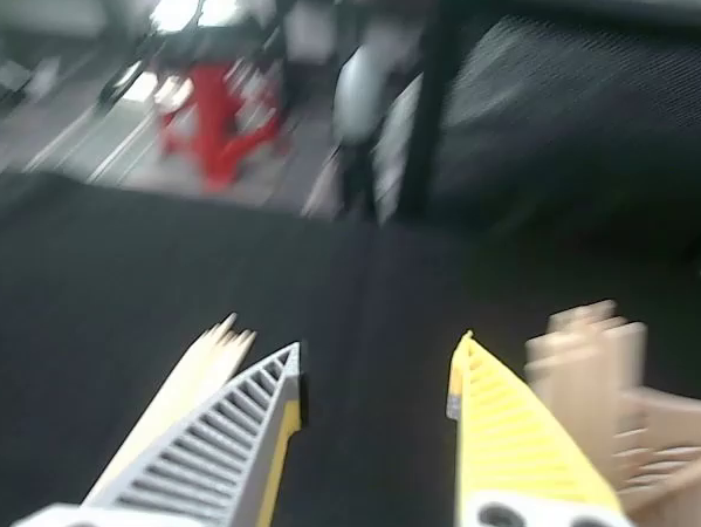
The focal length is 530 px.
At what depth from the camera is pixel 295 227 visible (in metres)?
0.49

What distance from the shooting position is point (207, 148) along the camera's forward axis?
1510 mm

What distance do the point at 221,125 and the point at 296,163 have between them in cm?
24.4

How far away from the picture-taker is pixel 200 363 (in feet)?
1.27

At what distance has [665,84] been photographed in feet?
1.47

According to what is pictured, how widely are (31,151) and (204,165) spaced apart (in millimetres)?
572

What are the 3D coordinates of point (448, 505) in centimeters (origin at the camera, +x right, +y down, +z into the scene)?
(6.0, 14.8, 33.0)

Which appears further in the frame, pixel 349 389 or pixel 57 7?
pixel 57 7

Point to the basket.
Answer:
(595,374)

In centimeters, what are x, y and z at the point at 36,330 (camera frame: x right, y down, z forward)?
(-24.0, 5.2, 40.3)

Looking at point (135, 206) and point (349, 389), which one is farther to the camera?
point (135, 206)

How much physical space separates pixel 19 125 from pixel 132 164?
1.499 ft

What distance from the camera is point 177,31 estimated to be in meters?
1.27

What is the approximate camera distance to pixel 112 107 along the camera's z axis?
1.80 metres

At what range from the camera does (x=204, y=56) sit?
1.34m

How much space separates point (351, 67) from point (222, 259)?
1.539 feet

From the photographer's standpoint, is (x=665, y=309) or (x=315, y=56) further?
(x=315, y=56)

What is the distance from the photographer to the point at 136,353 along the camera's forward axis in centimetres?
39.4
